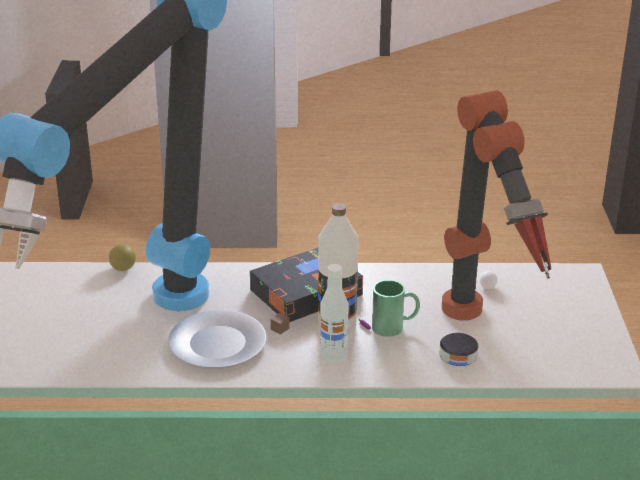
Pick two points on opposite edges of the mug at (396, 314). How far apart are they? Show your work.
True span ≈ 12.0 cm
Opposite edges: (396, 281), (396, 334)
Span in the image = 334 - 281 = 53 px
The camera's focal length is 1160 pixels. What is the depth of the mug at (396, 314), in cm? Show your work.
Depth = focal length * true span / span in the image = 1160 * 12.0 / 53 = 262.6 cm
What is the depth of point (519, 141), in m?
2.378
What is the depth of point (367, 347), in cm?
258.2
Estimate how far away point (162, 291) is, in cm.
271.0
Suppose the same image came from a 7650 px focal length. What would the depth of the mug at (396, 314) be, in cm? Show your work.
Depth = focal length * true span / span in the image = 7650 * 12.0 / 53 = 1732.1 cm
